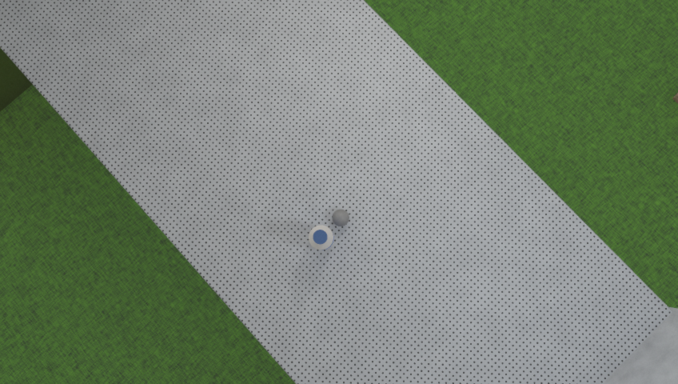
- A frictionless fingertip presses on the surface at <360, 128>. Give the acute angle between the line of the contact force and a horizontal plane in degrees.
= 90
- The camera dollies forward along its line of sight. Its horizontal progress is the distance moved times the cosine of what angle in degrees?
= 83
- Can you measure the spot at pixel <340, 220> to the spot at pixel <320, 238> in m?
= 0.110
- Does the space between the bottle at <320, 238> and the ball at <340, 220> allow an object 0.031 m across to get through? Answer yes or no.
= No.
